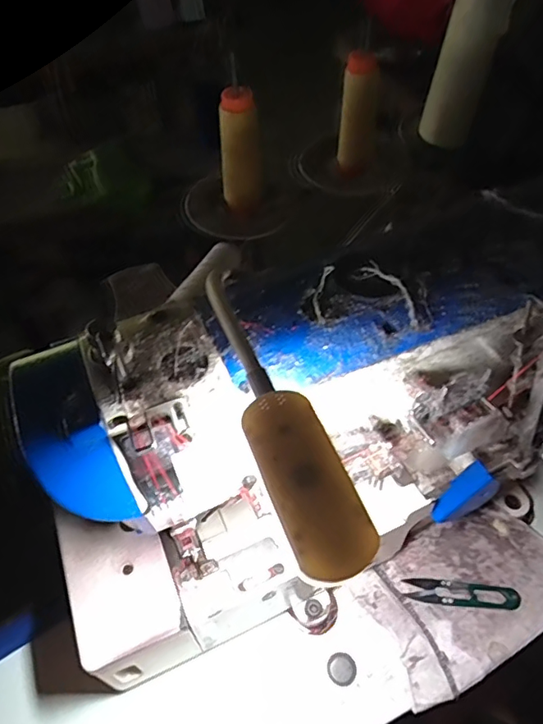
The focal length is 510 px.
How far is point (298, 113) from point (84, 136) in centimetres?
81.9

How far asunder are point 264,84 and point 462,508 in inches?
78.18

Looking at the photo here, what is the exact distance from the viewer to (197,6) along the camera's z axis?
4.659 feet

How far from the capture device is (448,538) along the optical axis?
524mm

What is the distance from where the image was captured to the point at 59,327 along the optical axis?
1.80m

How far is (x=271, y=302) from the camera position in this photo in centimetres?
28.9

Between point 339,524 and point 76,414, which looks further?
point 76,414

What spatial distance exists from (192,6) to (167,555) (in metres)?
1.52

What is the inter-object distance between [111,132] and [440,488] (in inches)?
71.59

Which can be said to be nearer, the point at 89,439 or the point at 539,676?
the point at 89,439

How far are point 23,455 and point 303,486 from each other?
133 millimetres

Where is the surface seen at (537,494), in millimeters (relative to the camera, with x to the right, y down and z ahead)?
(284, 141, 548)

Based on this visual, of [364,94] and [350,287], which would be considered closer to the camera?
[350,287]

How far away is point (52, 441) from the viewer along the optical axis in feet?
0.79

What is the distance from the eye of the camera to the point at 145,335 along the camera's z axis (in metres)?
0.27

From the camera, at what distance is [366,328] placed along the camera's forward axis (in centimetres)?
27.9

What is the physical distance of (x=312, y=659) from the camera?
0.46 m

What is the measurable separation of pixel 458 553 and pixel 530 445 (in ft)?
0.63

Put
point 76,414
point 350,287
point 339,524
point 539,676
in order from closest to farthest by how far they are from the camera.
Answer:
1. point 339,524
2. point 76,414
3. point 350,287
4. point 539,676

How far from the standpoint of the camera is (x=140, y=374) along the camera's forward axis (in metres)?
0.26

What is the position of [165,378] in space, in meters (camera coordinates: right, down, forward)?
(-0.053, 0.008, 0.255)

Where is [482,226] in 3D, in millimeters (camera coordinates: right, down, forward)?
(132, -85, 322)

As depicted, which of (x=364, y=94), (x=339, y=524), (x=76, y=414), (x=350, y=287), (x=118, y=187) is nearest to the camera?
(x=339, y=524)
